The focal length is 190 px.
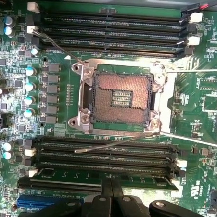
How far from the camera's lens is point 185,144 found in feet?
0.669

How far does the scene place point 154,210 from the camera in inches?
3.89

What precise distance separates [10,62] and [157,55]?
14.9cm

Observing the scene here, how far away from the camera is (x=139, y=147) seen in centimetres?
19.9

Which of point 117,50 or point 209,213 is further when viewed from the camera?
point 209,213

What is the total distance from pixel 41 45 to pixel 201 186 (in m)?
0.219

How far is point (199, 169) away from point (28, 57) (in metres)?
0.214

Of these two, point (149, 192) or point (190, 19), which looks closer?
point (190, 19)

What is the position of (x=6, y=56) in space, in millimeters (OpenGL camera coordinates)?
(-105, 53, -185)

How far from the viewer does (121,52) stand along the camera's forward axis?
19.1 cm

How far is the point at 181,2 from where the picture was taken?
0.594 ft

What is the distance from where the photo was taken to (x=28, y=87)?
0.596 ft

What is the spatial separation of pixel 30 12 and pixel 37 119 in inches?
4.27

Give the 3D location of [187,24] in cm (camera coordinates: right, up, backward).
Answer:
(7.2, 7.7, -17.9)

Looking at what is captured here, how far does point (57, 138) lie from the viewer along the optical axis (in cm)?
19.2

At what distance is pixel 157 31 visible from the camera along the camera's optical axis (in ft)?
0.622
